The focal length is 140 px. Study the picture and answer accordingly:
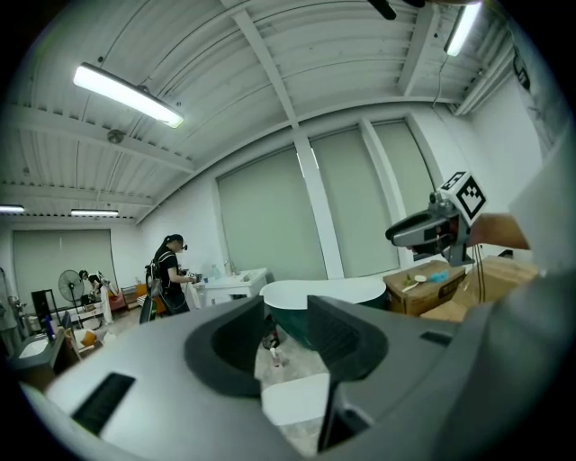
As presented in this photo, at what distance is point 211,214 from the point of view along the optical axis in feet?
7.147

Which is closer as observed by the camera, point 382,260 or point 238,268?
point 382,260

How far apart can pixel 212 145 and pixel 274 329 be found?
2.735 metres

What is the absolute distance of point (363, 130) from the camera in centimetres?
150.6

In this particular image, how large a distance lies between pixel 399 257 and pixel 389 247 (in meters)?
0.206

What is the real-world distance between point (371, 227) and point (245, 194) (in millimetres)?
1956

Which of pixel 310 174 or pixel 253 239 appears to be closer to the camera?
pixel 310 174

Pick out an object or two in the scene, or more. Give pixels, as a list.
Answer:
- mat (297,397)

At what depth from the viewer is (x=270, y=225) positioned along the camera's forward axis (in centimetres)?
201.4

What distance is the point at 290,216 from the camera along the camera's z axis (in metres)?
1.924

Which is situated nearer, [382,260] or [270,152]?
[382,260]

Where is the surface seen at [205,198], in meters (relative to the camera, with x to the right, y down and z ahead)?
(-1.482, -0.578, 2.233)

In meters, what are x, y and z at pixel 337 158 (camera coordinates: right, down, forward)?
(0.713, -1.012, 1.731)

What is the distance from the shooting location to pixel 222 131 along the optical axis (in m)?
1.595

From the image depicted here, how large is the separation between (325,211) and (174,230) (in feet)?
10.410

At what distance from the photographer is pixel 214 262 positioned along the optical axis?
215.7 cm

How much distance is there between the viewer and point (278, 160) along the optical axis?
77.96 inches

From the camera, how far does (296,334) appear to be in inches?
43.61
